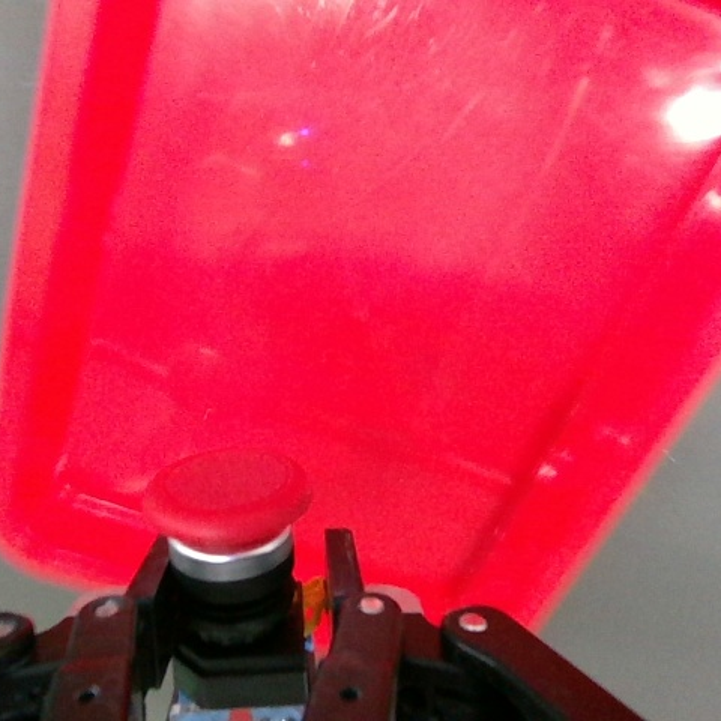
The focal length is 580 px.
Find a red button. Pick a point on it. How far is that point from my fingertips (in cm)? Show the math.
Where the fingertips would meet: at (256, 587), depth ~ 16.4 cm
Red button: at (229, 505), depth ~ 12.2 cm
Ahead = object depth - fingertip depth = 12.2 - 16.4 = -4.2 cm
Right of the fingertips ~ -0.3 cm
Down from the fingertips ~ -3.3 cm
Total distance = sqrt(ahead**2 + right**2 + down**2) = sqrt((-4.2)**2 + (-0.3)**2 + (-3.3)**2) = 5.3 cm
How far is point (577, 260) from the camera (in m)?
0.236
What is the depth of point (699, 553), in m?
0.294
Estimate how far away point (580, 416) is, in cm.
26.0
